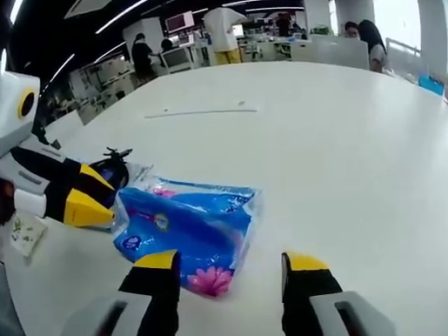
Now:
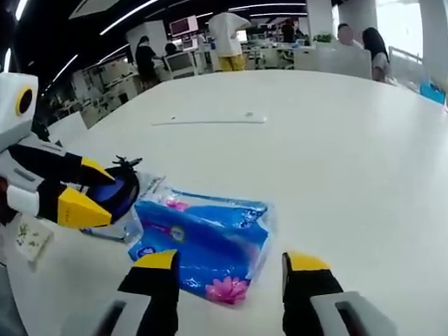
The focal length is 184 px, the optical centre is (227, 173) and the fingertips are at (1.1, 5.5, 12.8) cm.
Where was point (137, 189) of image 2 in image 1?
[126, 179]
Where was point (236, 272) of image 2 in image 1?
[220, 262]
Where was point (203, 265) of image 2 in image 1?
[186, 254]
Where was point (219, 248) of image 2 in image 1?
[203, 236]
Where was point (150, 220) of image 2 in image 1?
[136, 208]
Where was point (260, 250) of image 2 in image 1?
[244, 236]
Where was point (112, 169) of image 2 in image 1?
[103, 161]
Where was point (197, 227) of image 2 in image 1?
[180, 213]
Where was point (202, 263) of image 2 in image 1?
[185, 252]
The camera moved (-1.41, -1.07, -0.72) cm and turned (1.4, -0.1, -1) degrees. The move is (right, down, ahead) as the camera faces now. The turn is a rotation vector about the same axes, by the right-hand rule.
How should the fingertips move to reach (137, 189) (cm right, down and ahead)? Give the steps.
Match in image 1: (126, 179)
Lens distortion: too large to triangulate
Depth by eye ~ 24.3 cm
Right of the camera ~ -13.2 cm
Down from the camera ~ 2.3 cm
From the fingertips = (right, down, depth) - fingertips = (-13.2, 2.3, 24.3) - (1.1, 5.5, 12.8) = (-14.3, -3.2, 11.5) cm
Between the fingers? no
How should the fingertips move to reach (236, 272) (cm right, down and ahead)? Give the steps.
Match in image 1: (220, 262)
Lens distortion: too large to triangulate
Depth by eye ~ 14.0 cm
Right of the camera ~ 0.7 cm
Down from the camera ~ 8.4 cm
From the fingertips = (right, down, depth) - fingertips = (0.7, 8.4, 14.0) - (1.1, 5.5, 12.8) = (-0.4, 2.9, 1.2) cm
Between the fingers? no
